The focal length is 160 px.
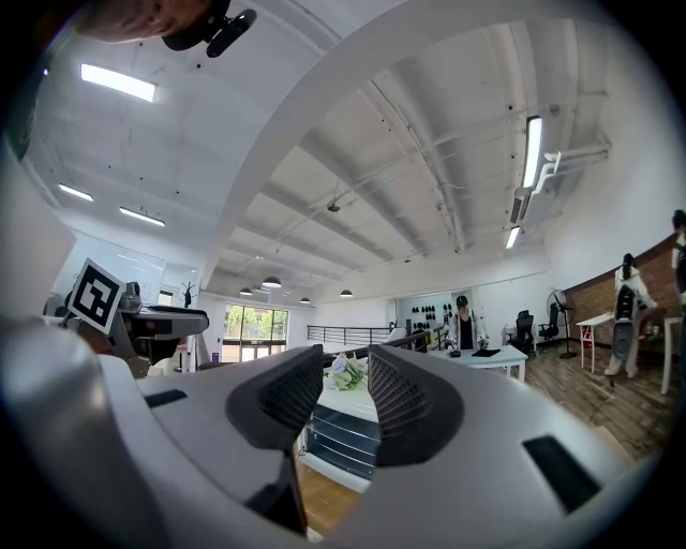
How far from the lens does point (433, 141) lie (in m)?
1.773

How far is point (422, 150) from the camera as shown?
1710 mm

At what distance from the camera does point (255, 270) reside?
22.582 ft

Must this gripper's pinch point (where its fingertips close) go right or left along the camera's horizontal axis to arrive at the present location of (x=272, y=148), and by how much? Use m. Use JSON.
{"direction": "left", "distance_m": 0.446}

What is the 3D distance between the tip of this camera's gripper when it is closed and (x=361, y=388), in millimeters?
465

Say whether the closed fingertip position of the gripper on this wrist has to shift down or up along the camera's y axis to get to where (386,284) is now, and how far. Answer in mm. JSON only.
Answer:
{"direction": "down", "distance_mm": 588}

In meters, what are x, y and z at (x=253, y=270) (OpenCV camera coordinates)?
(-4.317, 0.059, 6.851)

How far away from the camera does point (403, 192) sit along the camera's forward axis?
120.21 inches

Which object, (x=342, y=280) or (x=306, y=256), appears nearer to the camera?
(x=306, y=256)

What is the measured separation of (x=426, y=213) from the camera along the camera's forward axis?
3653mm

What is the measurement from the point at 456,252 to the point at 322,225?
4.729 m

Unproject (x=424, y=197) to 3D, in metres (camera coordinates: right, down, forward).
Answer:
(1.677, -1.544, 3.124)

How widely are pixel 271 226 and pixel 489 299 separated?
732.3 cm

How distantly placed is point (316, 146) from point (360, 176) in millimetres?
964

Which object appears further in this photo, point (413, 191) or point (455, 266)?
point (455, 266)

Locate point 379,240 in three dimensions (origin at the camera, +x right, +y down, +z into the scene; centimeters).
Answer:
(109.0, -95.4, 525.1)

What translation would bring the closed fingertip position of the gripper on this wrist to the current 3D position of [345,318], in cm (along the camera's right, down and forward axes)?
(-5.8, 224.7, 720.1)

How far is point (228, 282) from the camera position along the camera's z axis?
6653 mm

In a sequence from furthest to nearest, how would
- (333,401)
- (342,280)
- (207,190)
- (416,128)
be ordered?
(342,280) → (207,190) → (416,128) → (333,401)

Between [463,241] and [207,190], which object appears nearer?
[207,190]

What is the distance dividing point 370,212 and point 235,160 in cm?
308.3

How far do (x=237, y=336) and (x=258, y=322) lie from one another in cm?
124.9

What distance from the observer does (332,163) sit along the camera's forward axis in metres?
2.394

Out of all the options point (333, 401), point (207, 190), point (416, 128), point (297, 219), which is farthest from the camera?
point (297, 219)

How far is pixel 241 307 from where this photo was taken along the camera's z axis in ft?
22.593

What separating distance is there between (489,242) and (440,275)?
212.8 cm

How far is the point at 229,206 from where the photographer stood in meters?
1.252
